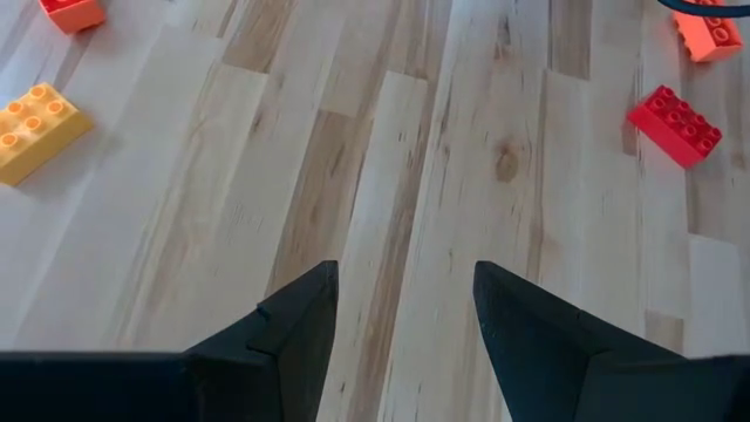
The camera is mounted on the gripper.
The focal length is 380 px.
If the yellow-orange block near (42, 123) were moved halfway toward the orange-red block near (711, 36), would it then be right of the orange-red block near (711, 36) in the camera's view?
no
To slide the orange-red block near (711, 36) horizontally in the image until it touches the yellow-orange block near (42, 123), which way does the orange-red block near (711, 36) move, right or left?
left
